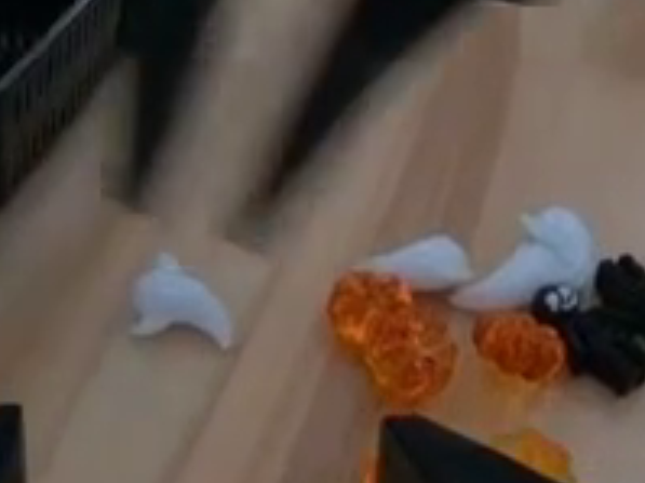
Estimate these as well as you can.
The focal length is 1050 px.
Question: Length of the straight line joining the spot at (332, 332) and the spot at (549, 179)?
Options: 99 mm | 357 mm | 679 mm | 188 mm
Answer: 99 mm

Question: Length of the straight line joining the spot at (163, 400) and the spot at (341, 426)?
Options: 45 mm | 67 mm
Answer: 45 mm

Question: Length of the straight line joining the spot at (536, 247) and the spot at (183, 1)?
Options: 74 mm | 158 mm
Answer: 158 mm

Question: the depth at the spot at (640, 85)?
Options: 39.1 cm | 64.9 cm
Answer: 39.1 cm

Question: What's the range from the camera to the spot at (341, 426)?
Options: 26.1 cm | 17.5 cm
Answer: 26.1 cm

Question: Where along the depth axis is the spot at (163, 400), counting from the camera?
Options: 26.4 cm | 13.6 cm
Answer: 26.4 cm

